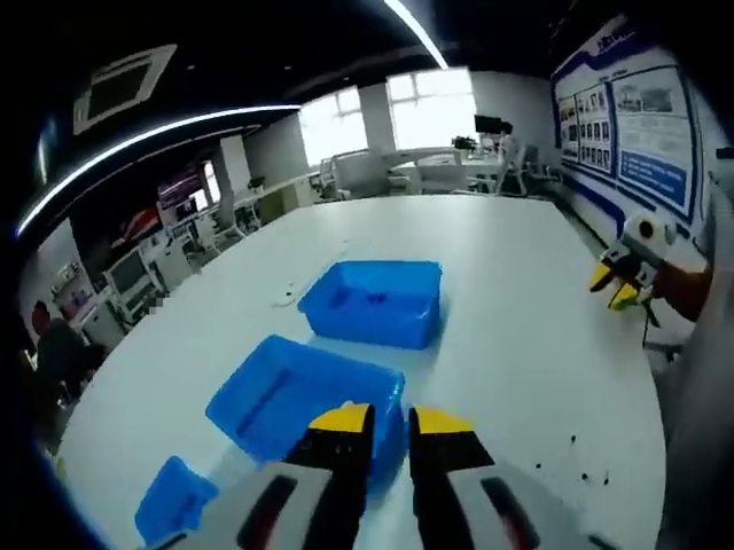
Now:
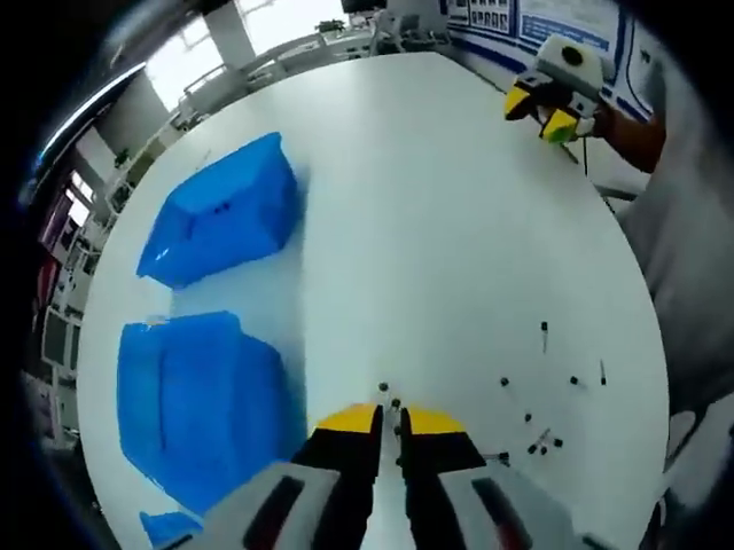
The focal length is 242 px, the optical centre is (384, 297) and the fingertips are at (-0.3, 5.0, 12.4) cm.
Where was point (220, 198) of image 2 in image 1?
[379, 290]
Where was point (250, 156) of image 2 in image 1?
[415, 273]
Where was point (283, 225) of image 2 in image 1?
[426, 336]
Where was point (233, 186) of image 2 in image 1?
[394, 287]
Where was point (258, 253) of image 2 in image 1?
[403, 344]
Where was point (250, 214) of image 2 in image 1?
[405, 317]
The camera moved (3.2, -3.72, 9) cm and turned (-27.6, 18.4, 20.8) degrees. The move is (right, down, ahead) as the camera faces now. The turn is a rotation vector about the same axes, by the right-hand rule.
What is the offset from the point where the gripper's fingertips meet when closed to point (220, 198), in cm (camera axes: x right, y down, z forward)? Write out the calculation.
Same point in image 1: (379, 290)
Lens distortion: too large to triangulate
Depth by eye ≈ 21.2 cm
Right of the camera ≈ -18.6 cm
Down from the camera ≈ -11.3 cm
Offset = (right, down, depth) - fingertips = (-18.6, -11.3, 21.2) - (-0.3, 5.0, 12.4) = (-18.3, -16.3, 8.8) cm
Between the fingers? no
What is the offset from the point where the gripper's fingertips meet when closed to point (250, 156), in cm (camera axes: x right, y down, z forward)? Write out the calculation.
Same point in image 1: (415, 273)
Lens distortion: too large to triangulate
Depth by eye ≈ 18.3 cm
Right of the camera ≈ -13.3 cm
Down from the camera ≈ -14.1 cm
Offset = (right, down, depth) - fingertips = (-13.3, -14.1, 18.3) - (-0.3, 5.0, 12.4) = (-13.0, -19.1, 5.9) cm
Between the fingers? no
